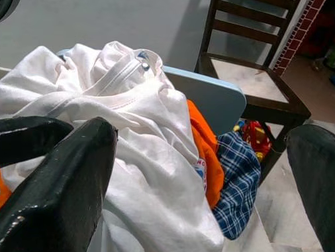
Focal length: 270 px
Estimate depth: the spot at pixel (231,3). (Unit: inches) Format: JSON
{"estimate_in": 43}
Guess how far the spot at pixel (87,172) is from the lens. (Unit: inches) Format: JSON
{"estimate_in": 3}
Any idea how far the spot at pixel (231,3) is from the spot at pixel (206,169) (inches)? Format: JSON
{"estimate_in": 37}
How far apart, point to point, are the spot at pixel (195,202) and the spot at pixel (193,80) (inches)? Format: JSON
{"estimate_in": 12}
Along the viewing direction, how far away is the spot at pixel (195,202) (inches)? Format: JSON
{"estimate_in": 10}
